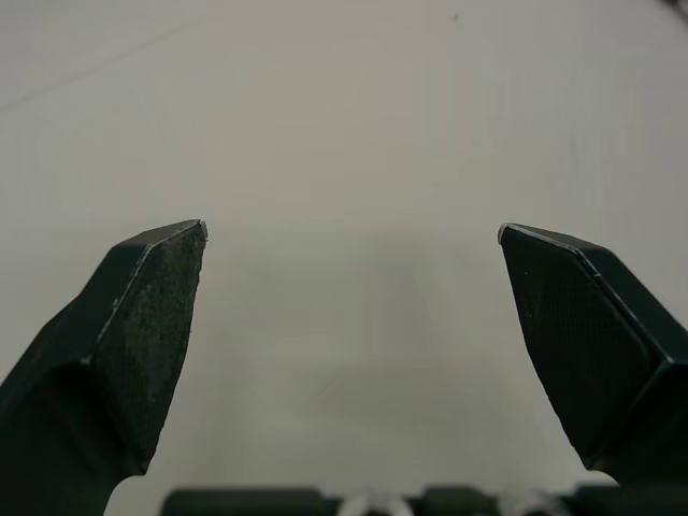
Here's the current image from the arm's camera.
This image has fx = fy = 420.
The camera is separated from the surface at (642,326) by 6 cm.
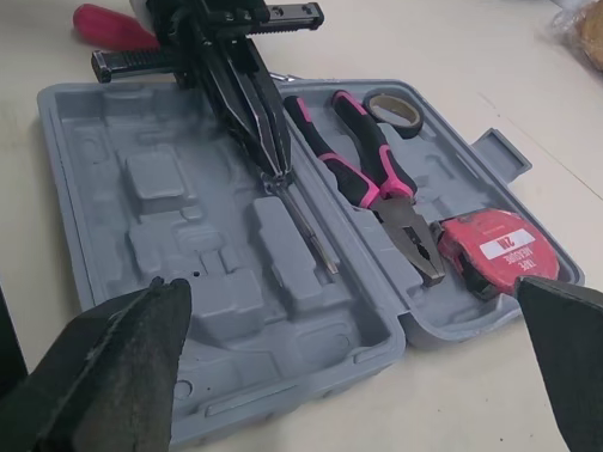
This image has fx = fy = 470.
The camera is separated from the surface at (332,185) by 25 cm.
